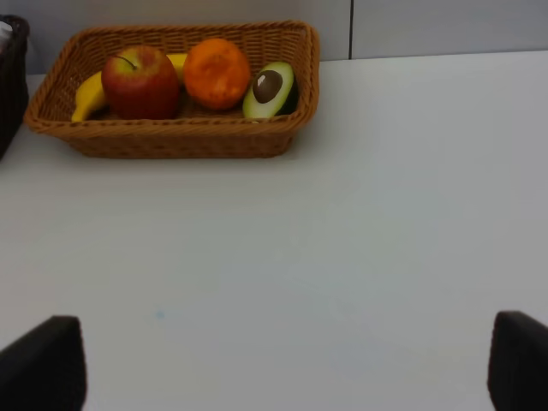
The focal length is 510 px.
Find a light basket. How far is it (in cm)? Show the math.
Position in the image: (172, 138)
Edge pixels: (37, 91), (318, 89)
Size in pixels = sqrt((318 - 37)^2 + (91 - 89)^2) = 281 px
Actual size: about 29.3 cm
Distance = focal length * actual size / size in pixels = 510 * 29.3 / 281 = 53.2 cm
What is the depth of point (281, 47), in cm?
61.5
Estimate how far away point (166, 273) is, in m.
0.460
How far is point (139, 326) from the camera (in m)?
0.426
